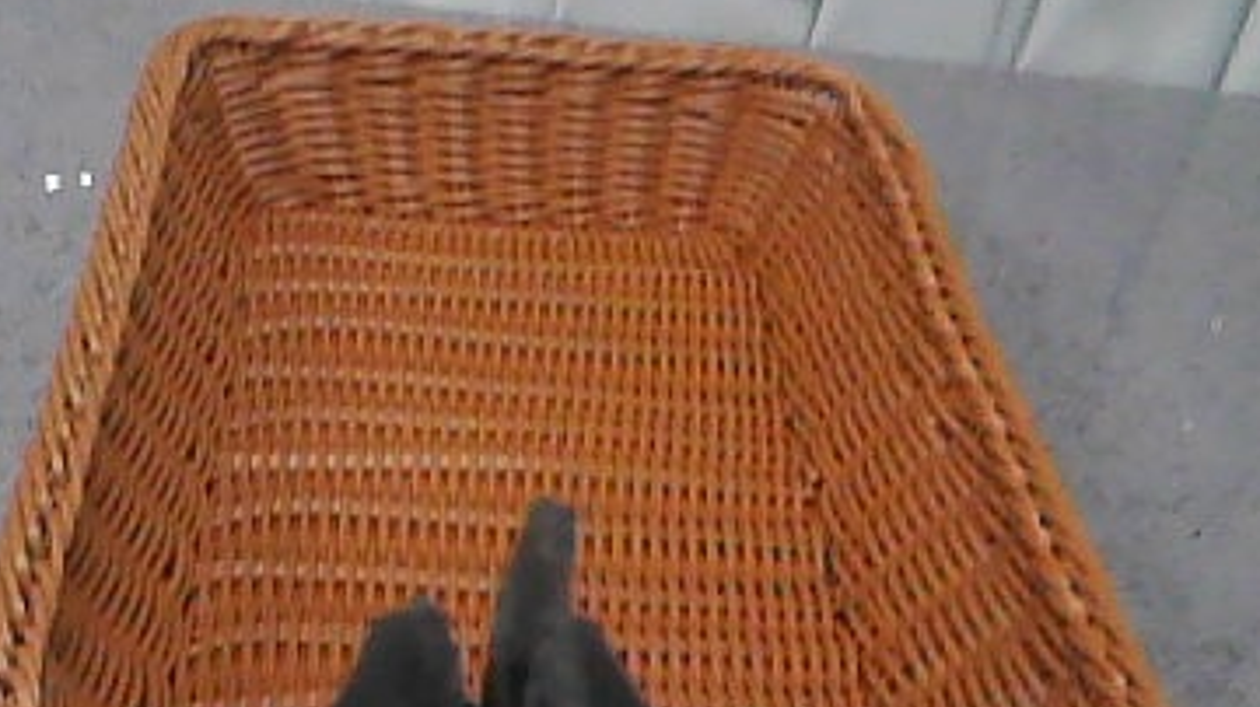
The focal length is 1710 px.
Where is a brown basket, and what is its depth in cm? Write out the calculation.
Position in the image: (99, 481)
Edges: (35, 432), (1066, 493)
Size in the image = √((1066 − 35)² + (493 − 432)²) = 1033 px
Physical size ≈ 24.4 cm
Distance from the camera = focal length × physical size / size in the image = 1710 × 24.4 / 1033 = 40.4 cm
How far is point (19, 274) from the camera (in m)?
0.553
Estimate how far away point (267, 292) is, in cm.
54.2
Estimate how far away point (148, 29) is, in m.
0.706
